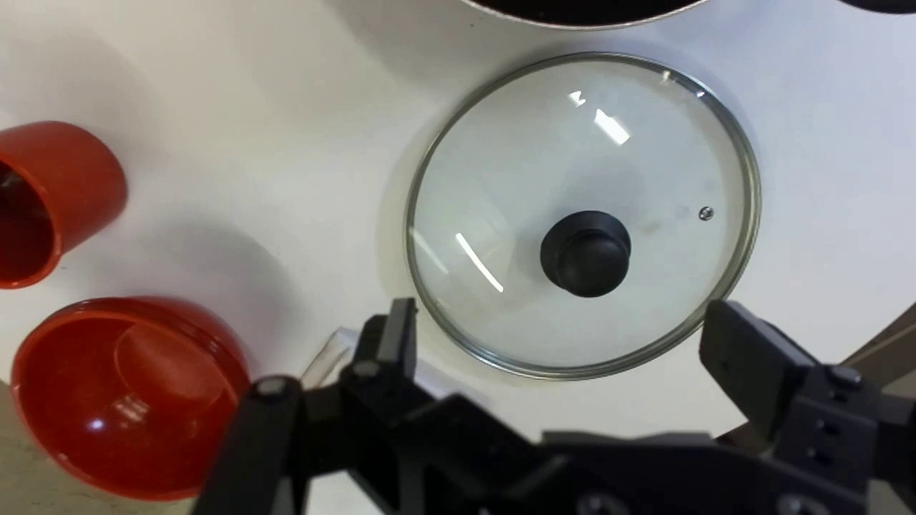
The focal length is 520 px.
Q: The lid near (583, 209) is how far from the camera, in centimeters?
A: 37cm, roughly.
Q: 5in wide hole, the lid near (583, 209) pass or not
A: no
